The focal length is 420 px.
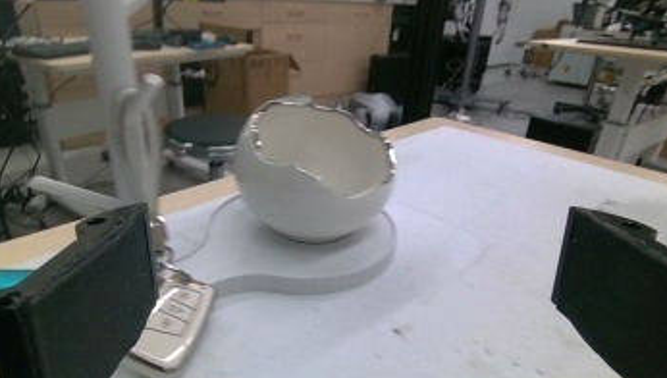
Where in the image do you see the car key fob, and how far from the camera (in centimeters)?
(170,321), 25.5 centimeters

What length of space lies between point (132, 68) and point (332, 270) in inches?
7.70

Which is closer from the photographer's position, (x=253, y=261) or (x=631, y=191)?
(x=253, y=261)

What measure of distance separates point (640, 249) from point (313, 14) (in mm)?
3026

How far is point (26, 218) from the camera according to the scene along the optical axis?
5.147ft

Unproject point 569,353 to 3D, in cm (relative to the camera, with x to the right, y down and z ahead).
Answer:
(15.5, 10.9, 27.9)

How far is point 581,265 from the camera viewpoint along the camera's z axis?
0.088 meters

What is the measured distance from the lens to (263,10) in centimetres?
259.8

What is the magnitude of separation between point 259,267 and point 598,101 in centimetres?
403.9

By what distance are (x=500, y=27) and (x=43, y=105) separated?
3.274m

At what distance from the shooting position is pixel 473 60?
3547 millimetres

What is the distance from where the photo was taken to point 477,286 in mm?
339

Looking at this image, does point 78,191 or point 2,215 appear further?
point 2,215

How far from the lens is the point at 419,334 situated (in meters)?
0.285

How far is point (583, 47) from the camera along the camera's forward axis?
1813 millimetres

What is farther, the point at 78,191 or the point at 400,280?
the point at 400,280

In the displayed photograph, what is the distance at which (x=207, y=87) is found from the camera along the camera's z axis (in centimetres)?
251.2

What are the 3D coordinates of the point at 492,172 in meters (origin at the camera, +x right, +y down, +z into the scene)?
(0.211, -0.022, 0.569)
